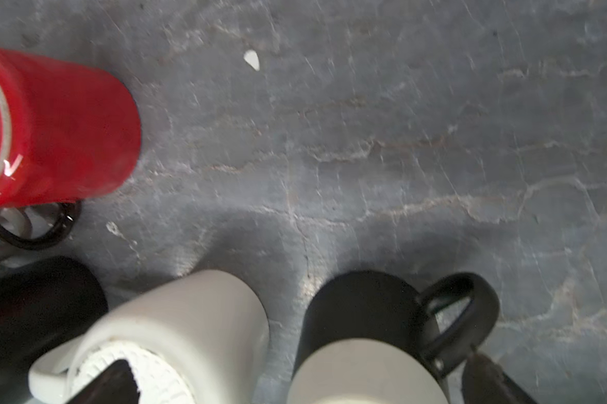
If someone looks at this photo as it is, which side, right or left, should they search for the handle @ (464, 321)?
[A] left
[B] right
Answer: B
To swap the ribbed white mug @ (197, 338) and the handle @ (464, 321), which way should someone at the camera slide the ribbed white mug @ (197, 338), left or right?
[A] right
[B] left
Answer: A
If this photo were rotated a full 360 degrees, would the two-tone mug @ (368, 392) end up to the right or left of the ribbed white mug @ (197, 338)?
[A] right
[B] left
Answer: A
Trimming the image upward from its lower edge, which of the two-tone mug @ (368, 392) or the handle @ (464, 321) is the last to be trimmed off?
[A] the handle
[B] the two-tone mug
Answer: A
